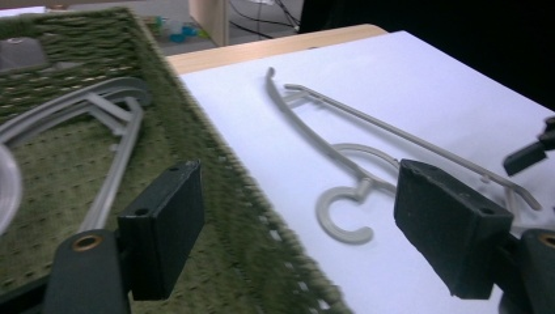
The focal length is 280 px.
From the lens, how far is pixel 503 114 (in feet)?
1.54

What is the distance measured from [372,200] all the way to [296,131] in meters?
0.13

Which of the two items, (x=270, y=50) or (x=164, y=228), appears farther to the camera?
(x=270, y=50)

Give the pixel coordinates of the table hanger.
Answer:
[356,190]

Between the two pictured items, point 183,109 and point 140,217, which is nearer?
point 140,217

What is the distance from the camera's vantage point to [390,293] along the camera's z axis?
243mm

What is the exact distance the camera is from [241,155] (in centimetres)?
33.2

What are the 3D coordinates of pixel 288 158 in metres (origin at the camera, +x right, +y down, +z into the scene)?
(0.015, 0.003, 0.337)

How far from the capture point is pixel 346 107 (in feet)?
1.33

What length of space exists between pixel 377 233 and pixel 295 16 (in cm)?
204.7

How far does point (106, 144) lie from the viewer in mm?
315

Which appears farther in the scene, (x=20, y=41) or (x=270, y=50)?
(x=270, y=50)

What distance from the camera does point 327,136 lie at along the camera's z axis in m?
0.37

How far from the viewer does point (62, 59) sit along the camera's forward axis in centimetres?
29.7

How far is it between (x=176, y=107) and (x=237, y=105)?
6.18 inches

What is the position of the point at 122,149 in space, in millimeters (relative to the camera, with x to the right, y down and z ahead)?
(-158, -7, 290)

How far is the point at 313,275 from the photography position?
0.431 ft

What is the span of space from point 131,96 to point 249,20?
1.98 meters
